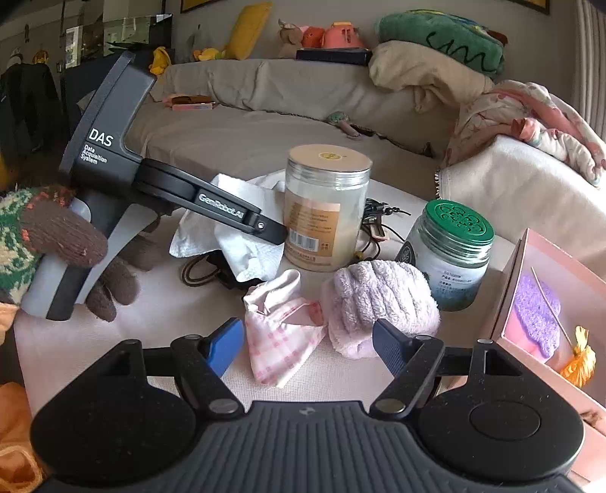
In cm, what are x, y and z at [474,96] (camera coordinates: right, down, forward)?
(52.1, -49.3, 66.5)

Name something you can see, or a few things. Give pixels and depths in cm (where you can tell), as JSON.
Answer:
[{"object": "pink checked cloth pouch", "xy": [280, 337], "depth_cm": 16.9}, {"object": "fluffy lilac cloth", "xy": [378, 299], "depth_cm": 16.6}, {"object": "open pink box", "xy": [530, 303], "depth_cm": 19.7}, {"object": "sofa", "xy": [264, 125], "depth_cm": 93.5}, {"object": "beige lid", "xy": [329, 158], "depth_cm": 22.4}, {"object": "tissue", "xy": [235, 235]}]

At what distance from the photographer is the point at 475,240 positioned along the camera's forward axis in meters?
0.185

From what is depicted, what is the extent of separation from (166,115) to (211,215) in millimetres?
1311

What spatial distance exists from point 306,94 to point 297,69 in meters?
0.137

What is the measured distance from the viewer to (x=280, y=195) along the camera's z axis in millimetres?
253

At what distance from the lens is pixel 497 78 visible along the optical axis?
0.639m

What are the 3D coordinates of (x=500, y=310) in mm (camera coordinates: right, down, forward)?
(137, 40, 163)

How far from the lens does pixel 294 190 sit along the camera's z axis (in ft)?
0.747

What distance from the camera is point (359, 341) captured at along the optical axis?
0.547 feet

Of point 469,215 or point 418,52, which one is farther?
point 418,52

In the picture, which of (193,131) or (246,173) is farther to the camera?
(193,131)

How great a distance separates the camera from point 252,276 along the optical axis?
0.211 m

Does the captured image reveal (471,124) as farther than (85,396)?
Yes

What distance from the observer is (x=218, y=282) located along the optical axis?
23.8 cm

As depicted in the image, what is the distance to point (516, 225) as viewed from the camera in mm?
318

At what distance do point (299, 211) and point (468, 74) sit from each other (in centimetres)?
85.4

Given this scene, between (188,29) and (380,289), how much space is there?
2417 mm
